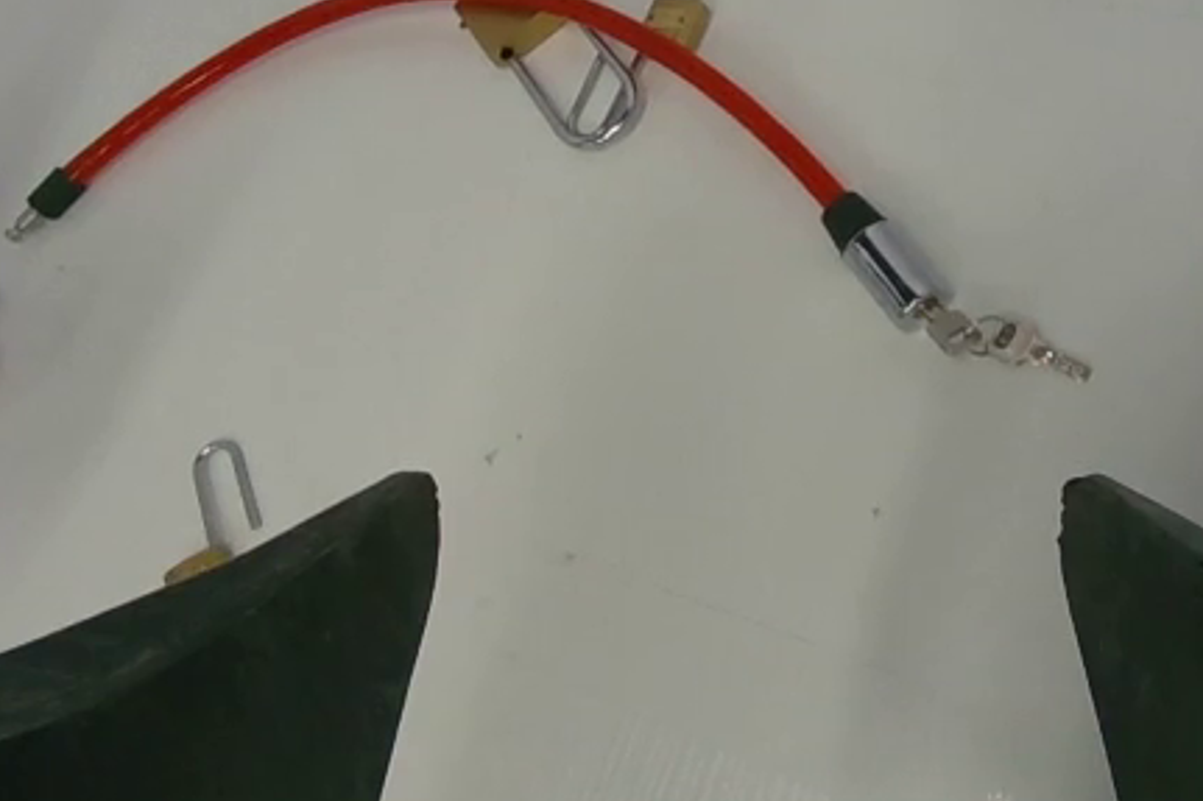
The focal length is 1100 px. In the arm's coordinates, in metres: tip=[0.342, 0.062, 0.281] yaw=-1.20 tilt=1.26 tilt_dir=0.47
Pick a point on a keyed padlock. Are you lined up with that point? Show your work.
Keyed padlock: at (213, 512)
Going straight down, the gripper lands at: (972, 677)
Error right in the picture: about -0.348 m
Error up in the picture: about 0.083 m
Picture right, in the arm's axes = (cos(yaw), sin(yaw)) = (cos(-1.20), sin(-1.20)) = (0.362, -0.932)
Picture up, in the arm's axes = (-sin(yaw), cos(yaw)) = (0.932, 0.362)
Move = error right * picture right + error up * picture up = -0.348 * (0.362, -0.932) + 0.083 * (0.932, 0.362) = (-0.049, 0.354) m
Target = tip + move = (0.342, 0.062) + (-0.049, 0.354) = (0.293, 0.416) m
Length of the move = sqrt((-0.049)^2 + 0.354^2) = 0.357 m
Lined up (within 0.02 m)? 0.357 >= 0.02, so no
